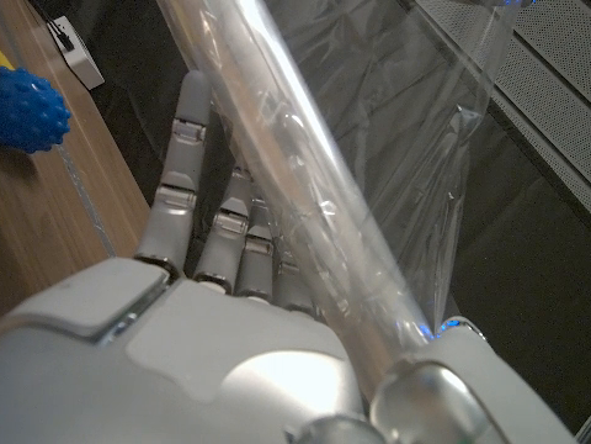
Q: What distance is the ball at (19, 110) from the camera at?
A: 218 millimetres.
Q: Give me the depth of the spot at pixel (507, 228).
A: 659 millimetres.
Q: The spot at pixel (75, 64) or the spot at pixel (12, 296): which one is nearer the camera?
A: The spot at pixel (12, 296).
